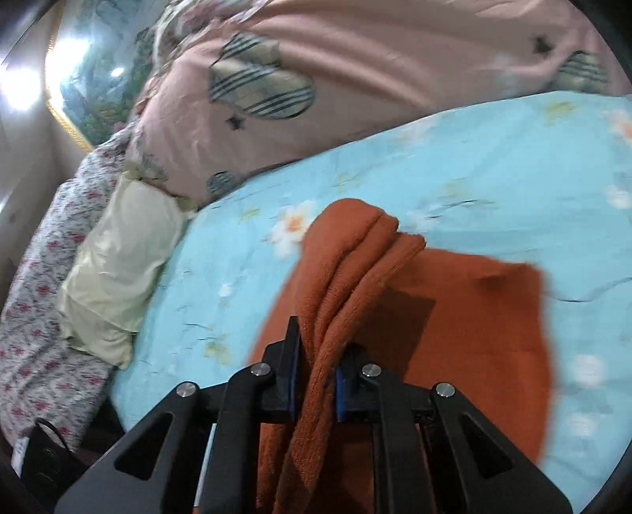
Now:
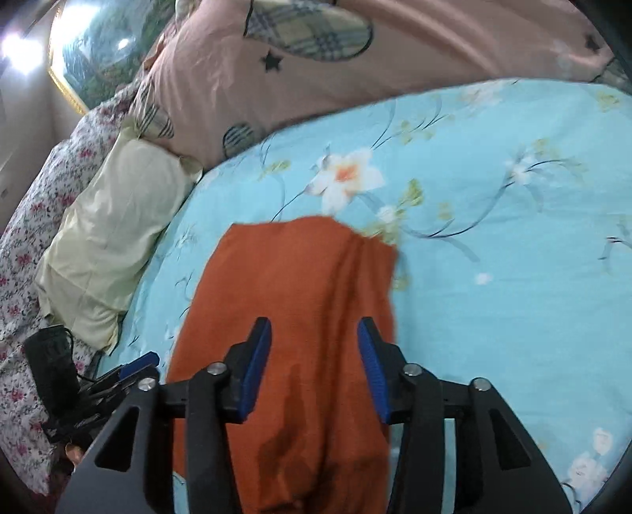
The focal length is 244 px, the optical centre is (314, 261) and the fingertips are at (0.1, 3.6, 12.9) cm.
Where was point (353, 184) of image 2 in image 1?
[299, 234]
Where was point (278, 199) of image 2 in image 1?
[251, 243]
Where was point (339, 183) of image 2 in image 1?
[289, 233]
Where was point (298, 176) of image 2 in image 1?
[264, 223]
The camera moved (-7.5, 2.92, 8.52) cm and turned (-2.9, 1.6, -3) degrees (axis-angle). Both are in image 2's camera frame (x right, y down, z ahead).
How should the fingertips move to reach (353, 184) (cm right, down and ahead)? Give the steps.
Match in image 1: (299, 234)
Lens distortion: small
Corrected for the turn = (299, 234) rotated by (2.9, -1.6, 3) degrees = (294, 220)
Shift in x = 294 - 353 = -59 px
Pixels from centre = 294 - 314 = -20 px
Depth = (focal length * move right - pixels from centre * move ahead) / shift = (244 * (-7.5) - (-20) * 8.52) / (-59) = (-1830 - (-170.4)) / (-59) = -1659.6 / (-59) = 28.1 cm
Right of the camera ≈ 4.8 cm
Down from the camera ≈ -9.3 cm
From the fingertips = (right, down, depth) - fingertips = (4.8, -9.3, 28.1) - (0.1, 3.6, 12.9) = (4.7, -12.9, 15.2) cm
Would closing now pinch that exact spot? no
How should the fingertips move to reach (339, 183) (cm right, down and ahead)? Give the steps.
Match in image 1: (289, 233)
Lens distortion: small
Corrected for the turn = (289, 233) rotated by (2.9, -1.6, 3) degrees = (284, 219)
Shift in x = 284 - 339 = -55 px
Pixels from centre = 284 - 314 = -30 px
Depth = (focal length * move right - pixels from centre * move ahead) / shift = (244 * (-7.5) - (-30) * 8.52) / (-55) = (-1830 - (-255.6)) / (-55) = -1574.4 / (-55) = 28.6 cm
Right of the camera ≈ 3.0 cm
Down from the camera ≈ -9.5 cm
From the fingertips = (right, down, depth) - fingertips = (3.0, -9.5, 28.6) - (0.1, 3.6, 12.9) = (2.9, -13.1, 15.7) cm
Would closing now pinch that exact spot? no
